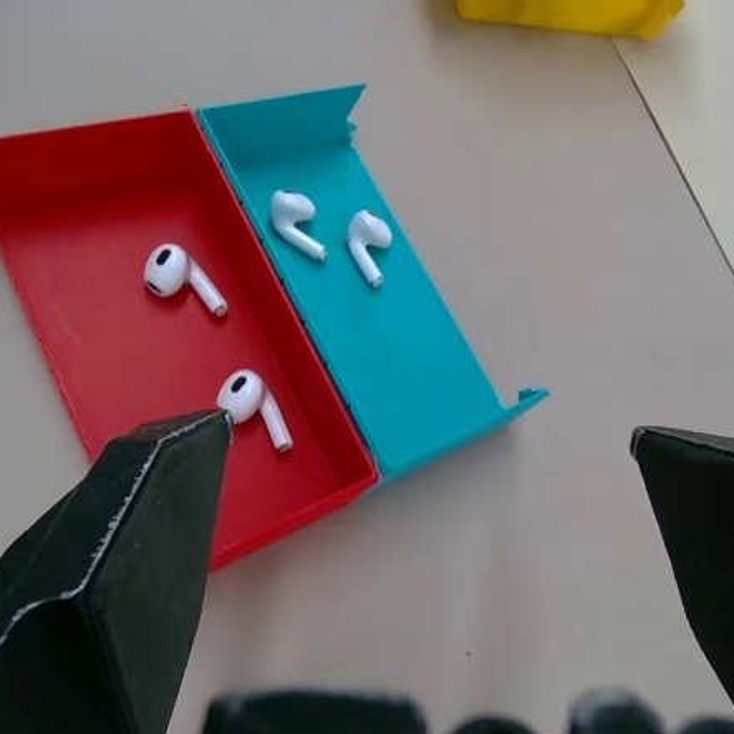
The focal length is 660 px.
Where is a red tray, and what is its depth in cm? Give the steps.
Location: (77, 199)
Opposite edges: (54, 377), (271, 265)
Size in the image = √((271 − 54)² + (377 − 265)²) = 244 px
Actual size ≈ 7.7 cm
Depth = focal length × actual size ÷ size in the image = 660 × 7.7 ÷ 244 = 20.8 cm
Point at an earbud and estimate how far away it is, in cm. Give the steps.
Location: (242, 396)
Opposite edges: (227, 378), (291, 448)
Size in the image = √((291 − 227)² + (448 − 378)²) = 95 px
Actual size ≈ 3.1 cm
Depth = focal length × actual size ÷ size in the image = 660 × 3.1 ÷ 95 = 21.5 cm
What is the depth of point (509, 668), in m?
0.222
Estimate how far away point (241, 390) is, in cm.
21.3
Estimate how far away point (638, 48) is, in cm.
39.2
